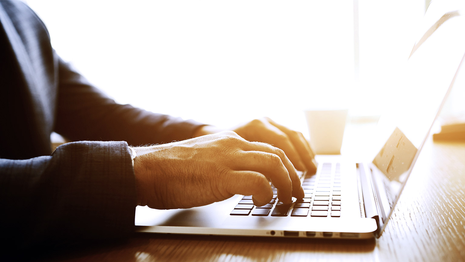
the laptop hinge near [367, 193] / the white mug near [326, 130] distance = 31.2cm
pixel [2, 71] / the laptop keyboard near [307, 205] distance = 56.8cm
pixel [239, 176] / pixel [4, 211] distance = 22.4cm
